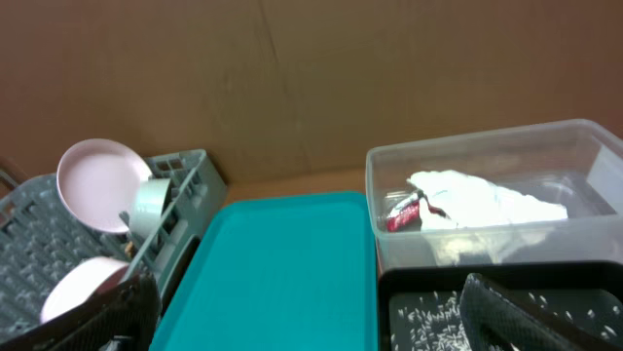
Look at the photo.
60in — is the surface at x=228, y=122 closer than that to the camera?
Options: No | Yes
Yes
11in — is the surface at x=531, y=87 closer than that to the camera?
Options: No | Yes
No
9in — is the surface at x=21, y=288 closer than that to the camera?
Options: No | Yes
No
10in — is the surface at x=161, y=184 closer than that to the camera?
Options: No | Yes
No
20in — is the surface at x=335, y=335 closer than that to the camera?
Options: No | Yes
Yes
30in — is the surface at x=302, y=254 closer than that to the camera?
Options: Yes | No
Yes
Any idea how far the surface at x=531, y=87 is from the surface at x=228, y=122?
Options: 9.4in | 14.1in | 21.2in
21.2in
